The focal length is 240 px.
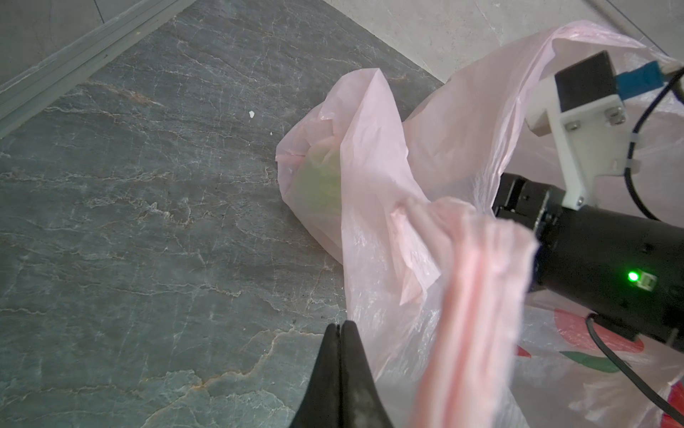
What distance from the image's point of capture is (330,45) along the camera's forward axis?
0.425 meters

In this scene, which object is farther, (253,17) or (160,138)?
(253,17)

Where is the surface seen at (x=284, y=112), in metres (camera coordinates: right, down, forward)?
(-0.078, -0.116, 0.327)

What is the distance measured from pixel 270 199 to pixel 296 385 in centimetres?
17.1

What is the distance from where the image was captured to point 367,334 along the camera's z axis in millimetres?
132

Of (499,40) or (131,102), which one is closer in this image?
(131,102)

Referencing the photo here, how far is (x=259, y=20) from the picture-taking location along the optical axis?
1.249 ft

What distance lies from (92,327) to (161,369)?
0.189 ft

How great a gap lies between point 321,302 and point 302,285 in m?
0.026

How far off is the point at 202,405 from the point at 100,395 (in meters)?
0.066

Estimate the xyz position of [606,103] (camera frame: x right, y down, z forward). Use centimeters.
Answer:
(15.9, -5.6, 14.3)

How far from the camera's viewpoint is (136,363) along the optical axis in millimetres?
180

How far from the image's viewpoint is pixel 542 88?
160 millimetres

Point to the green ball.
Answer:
(320, 181)

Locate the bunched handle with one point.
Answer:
(477, 315)

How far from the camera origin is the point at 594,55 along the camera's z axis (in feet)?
0.483

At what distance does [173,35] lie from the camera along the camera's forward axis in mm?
308

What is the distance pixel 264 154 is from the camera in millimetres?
290

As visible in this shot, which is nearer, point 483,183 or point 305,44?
point 483,183
